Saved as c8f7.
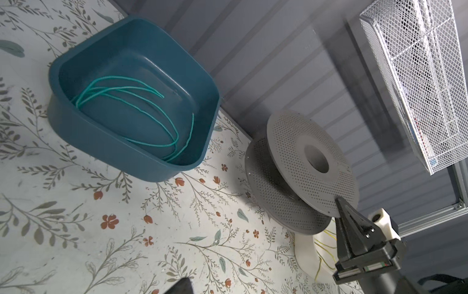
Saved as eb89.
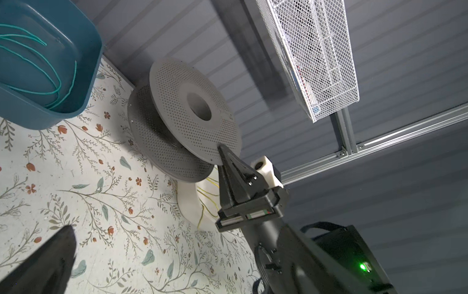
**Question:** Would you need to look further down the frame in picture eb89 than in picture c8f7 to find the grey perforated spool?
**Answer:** no

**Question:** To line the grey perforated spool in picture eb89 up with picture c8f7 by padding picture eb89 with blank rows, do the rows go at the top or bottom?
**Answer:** top

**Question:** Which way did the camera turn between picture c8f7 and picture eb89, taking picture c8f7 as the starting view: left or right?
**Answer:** right

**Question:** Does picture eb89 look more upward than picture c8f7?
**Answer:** no

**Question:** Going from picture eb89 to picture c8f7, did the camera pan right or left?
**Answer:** left

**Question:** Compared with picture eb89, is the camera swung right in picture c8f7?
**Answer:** no

